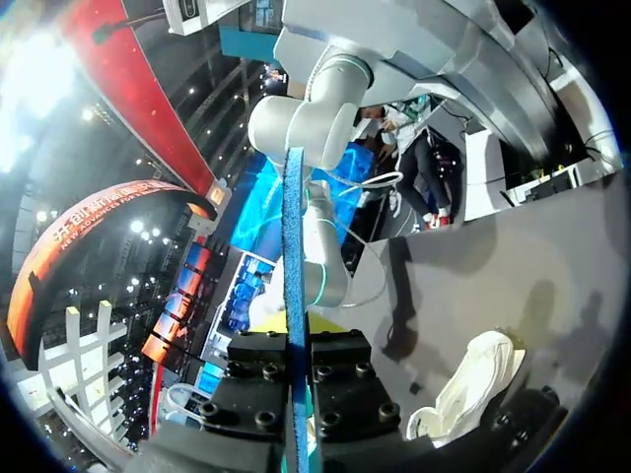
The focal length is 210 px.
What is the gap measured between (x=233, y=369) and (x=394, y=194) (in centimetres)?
289.8

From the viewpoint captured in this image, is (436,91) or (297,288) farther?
(436,91)

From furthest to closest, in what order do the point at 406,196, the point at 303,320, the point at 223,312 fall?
the point at 223,312
the point at 406,196
the point at 303,320

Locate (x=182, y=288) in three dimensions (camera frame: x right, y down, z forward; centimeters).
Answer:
(-408.8, 171.0, 578.0)

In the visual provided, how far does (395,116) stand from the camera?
58.49 inches

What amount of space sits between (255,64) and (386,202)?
675.3 cm

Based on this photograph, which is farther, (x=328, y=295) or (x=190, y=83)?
(x=190, y=83)

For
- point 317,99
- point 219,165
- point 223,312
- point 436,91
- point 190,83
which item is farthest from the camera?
point 219,165

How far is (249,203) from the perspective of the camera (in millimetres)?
2211

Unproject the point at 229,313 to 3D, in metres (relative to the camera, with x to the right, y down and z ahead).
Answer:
(-2.485, 2.455, 5.916)

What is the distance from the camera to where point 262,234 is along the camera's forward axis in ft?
7.238

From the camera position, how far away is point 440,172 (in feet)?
4.259

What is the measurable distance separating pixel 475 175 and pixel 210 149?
7008 millimetres

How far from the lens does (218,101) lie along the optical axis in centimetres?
510.5

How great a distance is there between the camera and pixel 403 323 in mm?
511

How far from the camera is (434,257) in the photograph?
507 millimetres

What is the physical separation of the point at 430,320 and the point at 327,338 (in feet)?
1.553

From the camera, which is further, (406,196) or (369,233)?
(369,233)

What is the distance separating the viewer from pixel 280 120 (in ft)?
1.036

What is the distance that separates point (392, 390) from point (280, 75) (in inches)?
323.41

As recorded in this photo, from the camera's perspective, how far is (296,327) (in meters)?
0.081

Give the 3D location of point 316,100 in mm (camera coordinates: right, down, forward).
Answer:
(16, -252, 329)

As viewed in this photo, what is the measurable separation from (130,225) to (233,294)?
3683 mm
